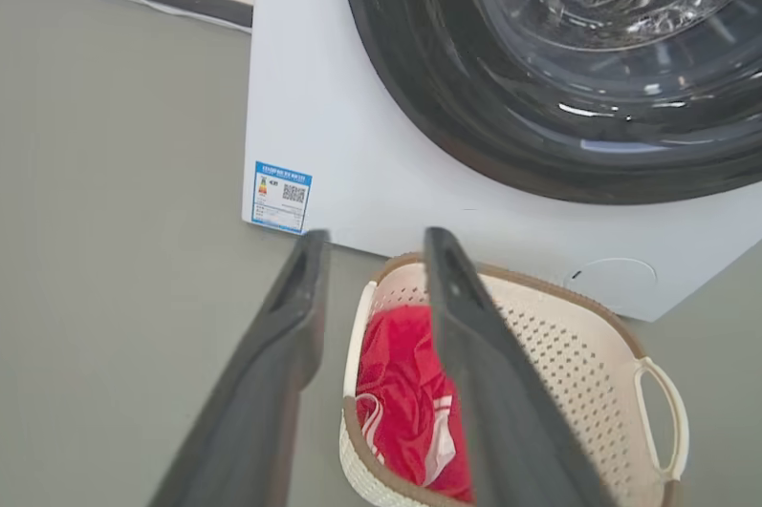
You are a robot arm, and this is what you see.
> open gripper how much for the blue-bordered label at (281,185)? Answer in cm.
about 7.5 cm
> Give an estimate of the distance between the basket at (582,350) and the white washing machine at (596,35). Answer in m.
about 0.342 m
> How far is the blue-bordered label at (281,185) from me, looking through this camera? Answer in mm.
about 601 mm
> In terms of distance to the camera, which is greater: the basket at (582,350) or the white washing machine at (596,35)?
the basket
